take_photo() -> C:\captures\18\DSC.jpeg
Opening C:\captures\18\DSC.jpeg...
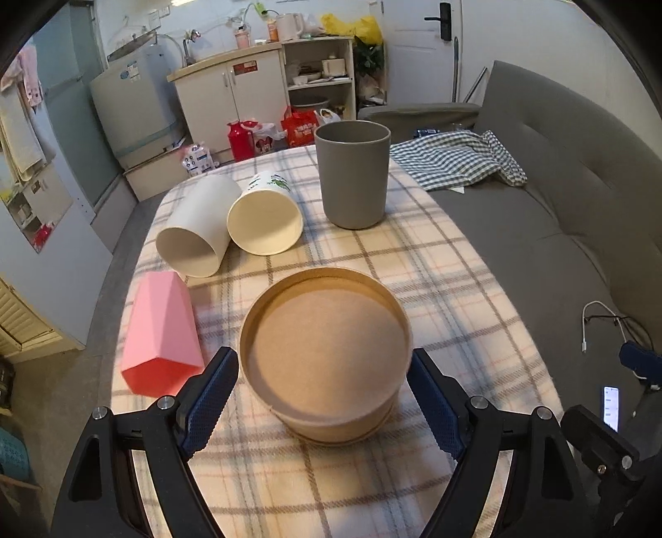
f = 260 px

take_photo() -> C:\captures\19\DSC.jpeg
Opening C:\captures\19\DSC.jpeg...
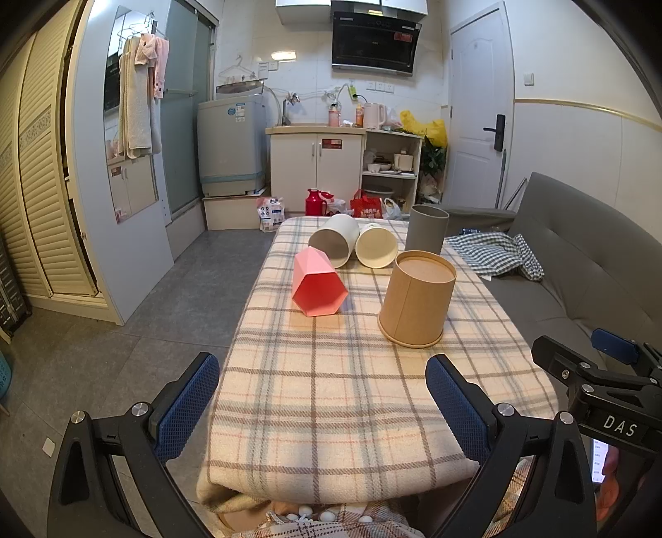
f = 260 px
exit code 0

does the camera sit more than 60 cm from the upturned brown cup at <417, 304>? no
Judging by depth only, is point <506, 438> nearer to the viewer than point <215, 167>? yes
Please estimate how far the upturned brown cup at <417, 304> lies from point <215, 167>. 193.6 cm
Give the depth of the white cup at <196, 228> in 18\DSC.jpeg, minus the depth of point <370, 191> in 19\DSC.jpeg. -172.5 cm
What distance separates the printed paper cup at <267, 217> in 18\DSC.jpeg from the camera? 23.4 cm
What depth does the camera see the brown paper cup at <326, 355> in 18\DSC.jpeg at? 10.2 cm
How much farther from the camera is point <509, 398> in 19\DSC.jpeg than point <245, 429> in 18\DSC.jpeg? 4.8 cm
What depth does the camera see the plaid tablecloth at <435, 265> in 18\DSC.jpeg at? 22.9 cm
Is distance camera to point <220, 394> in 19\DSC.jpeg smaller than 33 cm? yes
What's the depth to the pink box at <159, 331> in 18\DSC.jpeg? 14.3 cm
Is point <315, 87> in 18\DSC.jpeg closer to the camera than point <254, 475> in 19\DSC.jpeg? no
